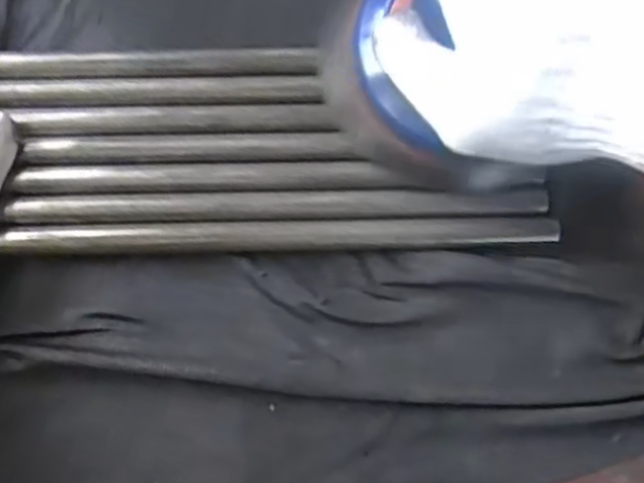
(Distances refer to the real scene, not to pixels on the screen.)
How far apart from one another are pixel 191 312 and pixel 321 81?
0.403ft

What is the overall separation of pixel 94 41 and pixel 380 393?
0.218 meters

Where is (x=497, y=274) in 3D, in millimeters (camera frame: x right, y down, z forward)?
(80, 16, 356)

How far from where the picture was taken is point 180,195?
13.34 inches

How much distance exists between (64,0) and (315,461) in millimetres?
253

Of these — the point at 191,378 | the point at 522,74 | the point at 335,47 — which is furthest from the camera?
the point at 335,47

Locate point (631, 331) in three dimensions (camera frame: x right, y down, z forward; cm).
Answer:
(14.0, 4.2, 35.5)

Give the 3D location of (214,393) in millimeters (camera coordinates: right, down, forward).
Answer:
(-48, 68, 327)

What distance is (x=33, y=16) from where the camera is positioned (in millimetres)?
364

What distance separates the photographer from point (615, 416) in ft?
1.118

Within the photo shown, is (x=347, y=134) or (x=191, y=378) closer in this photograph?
(x=191, y=378)

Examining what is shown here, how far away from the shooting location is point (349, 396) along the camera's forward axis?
1.089 ft

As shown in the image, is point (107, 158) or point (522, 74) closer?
point (522, 74)

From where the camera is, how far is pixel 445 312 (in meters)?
0.351

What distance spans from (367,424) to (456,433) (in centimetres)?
4.0

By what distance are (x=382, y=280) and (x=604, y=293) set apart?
101mm

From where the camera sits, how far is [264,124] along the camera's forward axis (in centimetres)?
35.3

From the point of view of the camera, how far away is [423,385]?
33.4cm

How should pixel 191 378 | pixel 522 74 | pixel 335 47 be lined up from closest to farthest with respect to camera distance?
pixel 522 74 → pixel 191 378 → pixel 335 47

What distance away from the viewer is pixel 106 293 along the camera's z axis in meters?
0.336

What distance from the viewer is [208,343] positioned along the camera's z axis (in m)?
0.334

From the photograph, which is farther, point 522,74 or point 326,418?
point 326,418

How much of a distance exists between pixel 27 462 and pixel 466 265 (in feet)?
0.711
